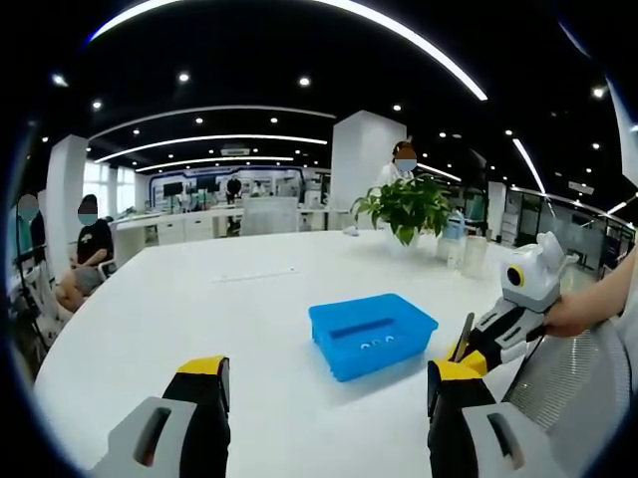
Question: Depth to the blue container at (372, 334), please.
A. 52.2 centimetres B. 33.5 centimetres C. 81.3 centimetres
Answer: B. 33.5 centimetres

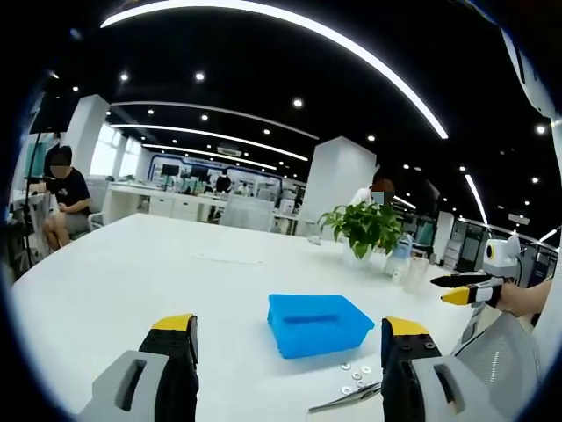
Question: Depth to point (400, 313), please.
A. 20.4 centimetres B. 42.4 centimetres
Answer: B. 42.4 centimetres

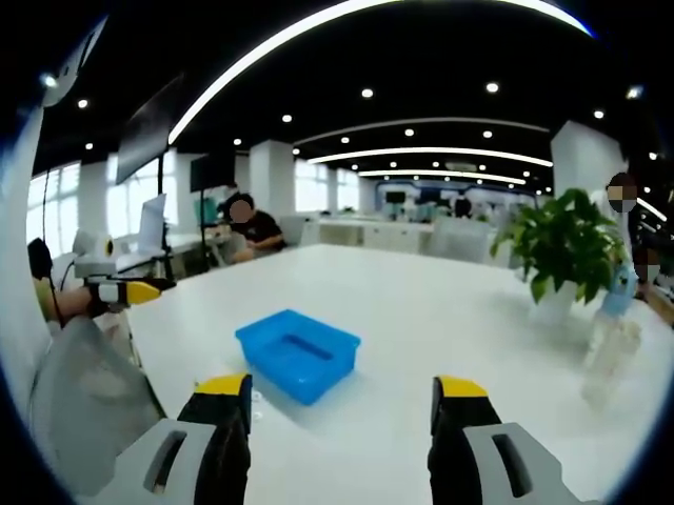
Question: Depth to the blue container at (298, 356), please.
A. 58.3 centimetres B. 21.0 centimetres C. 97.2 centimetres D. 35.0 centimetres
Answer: D. 35.0 centimetres

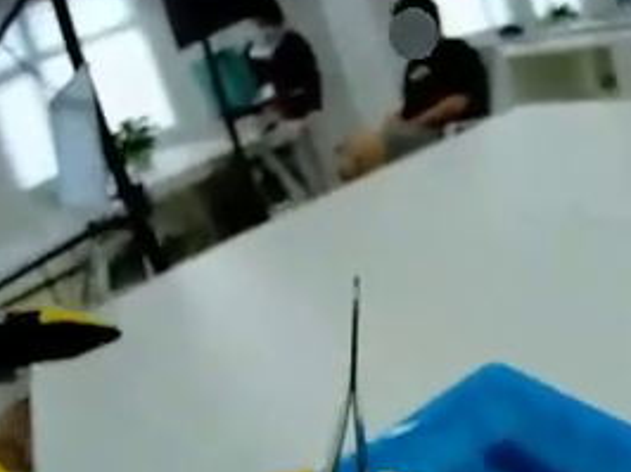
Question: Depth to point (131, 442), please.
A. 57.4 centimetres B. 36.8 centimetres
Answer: B. 36.8 centimetres

